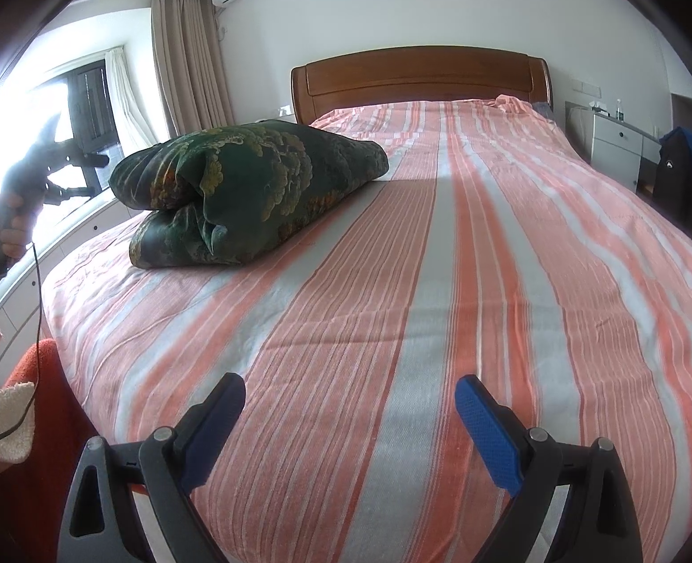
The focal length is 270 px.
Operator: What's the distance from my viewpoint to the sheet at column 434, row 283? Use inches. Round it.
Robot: Approx. 7 inches.
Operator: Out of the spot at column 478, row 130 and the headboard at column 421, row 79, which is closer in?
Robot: The spot at column 478, row 130.
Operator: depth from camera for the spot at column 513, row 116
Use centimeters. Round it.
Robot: Approx. 117 centimeters.
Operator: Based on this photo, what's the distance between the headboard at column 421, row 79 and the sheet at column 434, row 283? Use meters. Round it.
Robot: Approx. 1.86 meters.
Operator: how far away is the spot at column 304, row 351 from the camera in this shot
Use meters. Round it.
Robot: Approx. 0.15 meters.
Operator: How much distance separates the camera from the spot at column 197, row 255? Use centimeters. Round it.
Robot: Approx. 24 centimeters.
